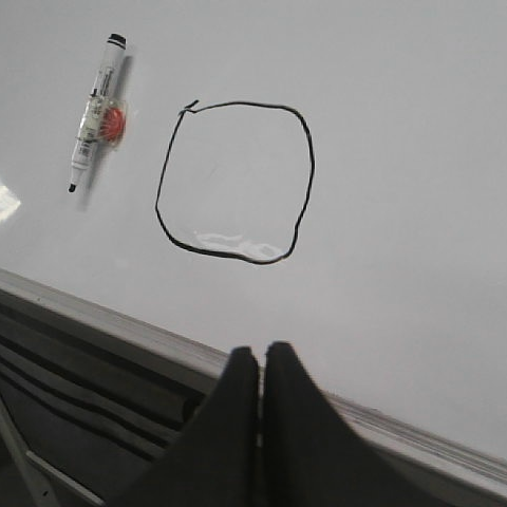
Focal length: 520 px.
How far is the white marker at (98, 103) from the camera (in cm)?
44.6
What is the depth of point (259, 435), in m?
0.098
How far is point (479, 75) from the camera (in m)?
0.303
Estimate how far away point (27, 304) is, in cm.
49.5
